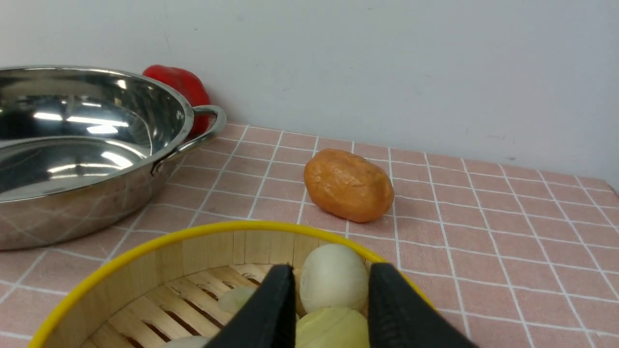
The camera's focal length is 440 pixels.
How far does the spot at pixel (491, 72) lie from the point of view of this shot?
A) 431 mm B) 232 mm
A) 431 mm
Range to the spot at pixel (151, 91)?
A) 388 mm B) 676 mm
A) 388 mm
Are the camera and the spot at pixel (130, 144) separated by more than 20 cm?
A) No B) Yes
B) Yes
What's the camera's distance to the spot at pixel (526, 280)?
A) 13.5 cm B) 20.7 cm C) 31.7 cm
C) 31.7 cm
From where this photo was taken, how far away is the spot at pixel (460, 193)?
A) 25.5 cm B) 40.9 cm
B) 40.9 cm
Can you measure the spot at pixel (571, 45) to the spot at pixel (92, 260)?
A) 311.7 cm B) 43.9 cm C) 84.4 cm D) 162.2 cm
B) 43.9 cm
